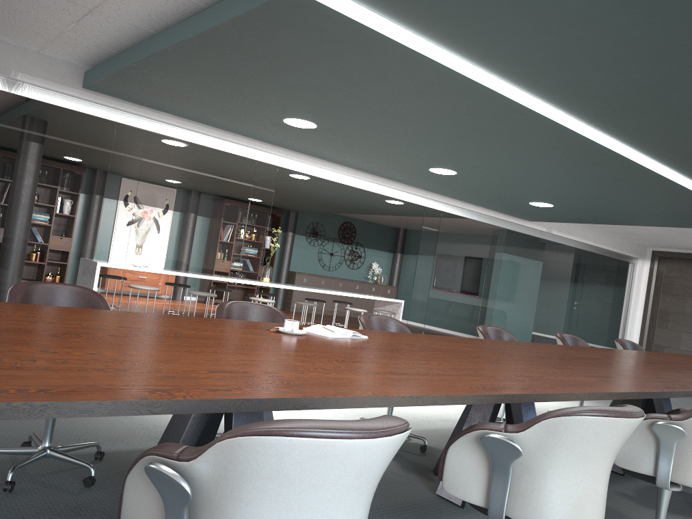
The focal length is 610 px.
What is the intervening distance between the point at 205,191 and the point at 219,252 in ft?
1.82

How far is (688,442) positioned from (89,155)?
425 centimetres

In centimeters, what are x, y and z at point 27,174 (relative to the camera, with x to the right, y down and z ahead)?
(-228, -61, 434)

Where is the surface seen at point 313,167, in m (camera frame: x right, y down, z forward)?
(-0.32, -0.89, 5.89)

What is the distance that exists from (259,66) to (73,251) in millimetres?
2283

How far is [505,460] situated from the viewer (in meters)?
1.69

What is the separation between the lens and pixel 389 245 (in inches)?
576

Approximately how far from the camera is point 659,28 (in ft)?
7.02

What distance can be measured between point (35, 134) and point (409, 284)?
1087cm

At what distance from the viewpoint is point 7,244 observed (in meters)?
4.30

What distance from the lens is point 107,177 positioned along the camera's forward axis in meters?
4.70

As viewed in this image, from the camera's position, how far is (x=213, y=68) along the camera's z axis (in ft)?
11.3

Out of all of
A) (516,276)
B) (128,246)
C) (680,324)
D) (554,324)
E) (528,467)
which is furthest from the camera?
(680,324)

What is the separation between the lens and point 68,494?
92.2 inches

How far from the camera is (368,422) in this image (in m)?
1.06

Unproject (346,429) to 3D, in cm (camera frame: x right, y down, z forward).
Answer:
(0, 28, 101)

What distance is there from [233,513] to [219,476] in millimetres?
67

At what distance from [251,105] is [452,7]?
7.19 ft

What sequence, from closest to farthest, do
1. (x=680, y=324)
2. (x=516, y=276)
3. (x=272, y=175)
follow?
(x=272, y=175) < (x=516, y=276) < (x=680, y=324)

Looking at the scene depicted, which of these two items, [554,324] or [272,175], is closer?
[272,175]

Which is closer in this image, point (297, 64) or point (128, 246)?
point (297, 64)

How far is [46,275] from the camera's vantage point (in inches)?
176

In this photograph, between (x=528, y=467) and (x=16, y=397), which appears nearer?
(x=16, y=397)
